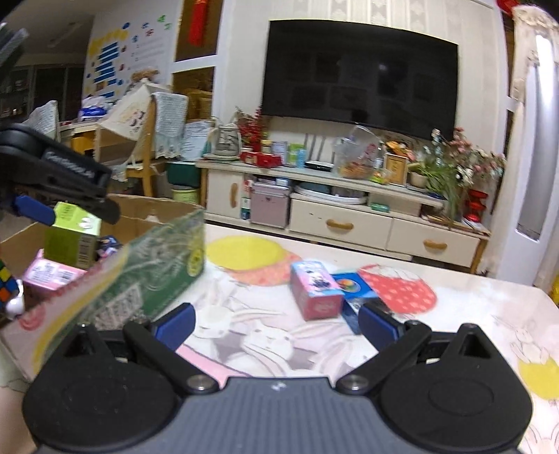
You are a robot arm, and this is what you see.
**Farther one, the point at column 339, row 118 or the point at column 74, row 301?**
The point at column 339, row 118

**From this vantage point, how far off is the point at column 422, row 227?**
Around 112.9 centimetres

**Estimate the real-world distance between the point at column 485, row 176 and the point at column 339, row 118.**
Around 90.0 centimetres

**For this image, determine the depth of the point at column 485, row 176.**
Around 105.8 centimetres

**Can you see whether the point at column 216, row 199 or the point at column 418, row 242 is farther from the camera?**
The point at column 216, row 199

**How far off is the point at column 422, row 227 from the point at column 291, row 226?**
Around 66.4 centimetres

